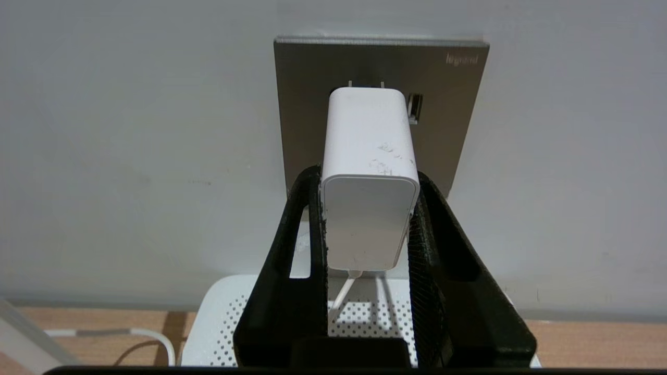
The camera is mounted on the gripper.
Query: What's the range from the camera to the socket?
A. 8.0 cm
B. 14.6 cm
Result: B
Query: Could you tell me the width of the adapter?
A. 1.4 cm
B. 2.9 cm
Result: B
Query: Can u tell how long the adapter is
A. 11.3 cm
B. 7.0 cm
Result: B
